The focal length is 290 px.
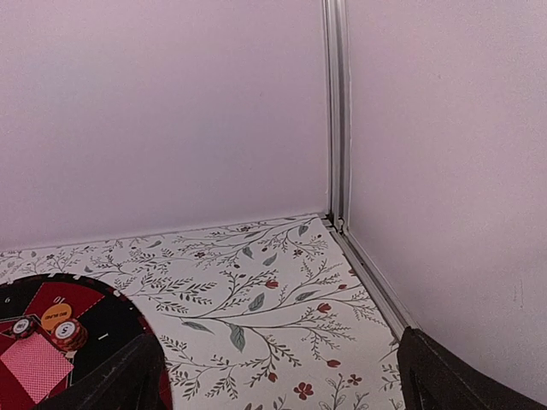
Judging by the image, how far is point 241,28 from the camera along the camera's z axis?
1.249 feet

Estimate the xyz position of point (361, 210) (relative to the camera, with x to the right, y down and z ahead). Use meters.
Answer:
(0.137, 0.011, 0.454)

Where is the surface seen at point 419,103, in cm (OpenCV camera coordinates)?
(15.0, -10.4, 26.7)

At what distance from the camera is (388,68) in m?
0.31

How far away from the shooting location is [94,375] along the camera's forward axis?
0.199 ft

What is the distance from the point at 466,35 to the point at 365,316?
11.19 inches

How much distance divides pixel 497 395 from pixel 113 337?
0.33m

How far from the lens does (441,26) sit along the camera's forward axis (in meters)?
0.20

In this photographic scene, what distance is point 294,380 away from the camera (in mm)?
221

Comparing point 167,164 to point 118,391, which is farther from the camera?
point 167,164

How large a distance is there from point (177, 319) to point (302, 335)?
0.14 m

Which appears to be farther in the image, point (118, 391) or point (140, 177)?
point (140, 177)

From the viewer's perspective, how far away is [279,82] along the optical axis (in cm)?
42.5

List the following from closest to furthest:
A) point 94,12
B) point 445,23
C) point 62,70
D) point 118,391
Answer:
point 118,391 → point 445,23 → point 94,12 → point 62,70

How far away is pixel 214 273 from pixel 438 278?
0.27 m

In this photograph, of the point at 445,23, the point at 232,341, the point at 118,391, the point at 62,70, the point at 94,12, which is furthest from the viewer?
the point at 62,70

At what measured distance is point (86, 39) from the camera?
34.0 centimetres

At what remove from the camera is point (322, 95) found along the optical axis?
443mm

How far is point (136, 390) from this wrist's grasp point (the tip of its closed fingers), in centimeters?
5.2

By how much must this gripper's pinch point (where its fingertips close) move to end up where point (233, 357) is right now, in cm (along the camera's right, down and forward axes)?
(-4.1, 9.3, 15.5)

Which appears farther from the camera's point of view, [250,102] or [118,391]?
[250,102]

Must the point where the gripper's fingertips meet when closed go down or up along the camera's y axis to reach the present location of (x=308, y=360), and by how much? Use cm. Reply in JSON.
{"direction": "down", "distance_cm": 9.1}

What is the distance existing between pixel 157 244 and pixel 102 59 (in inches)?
12.24

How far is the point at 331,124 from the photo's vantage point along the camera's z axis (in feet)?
1.51

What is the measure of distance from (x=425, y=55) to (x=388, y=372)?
30.1 cm

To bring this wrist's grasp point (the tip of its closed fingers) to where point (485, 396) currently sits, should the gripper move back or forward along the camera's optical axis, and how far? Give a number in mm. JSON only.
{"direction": "back", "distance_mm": 47}

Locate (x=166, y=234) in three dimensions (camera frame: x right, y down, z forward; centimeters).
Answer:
(-18.4, 5.2, 46.8)
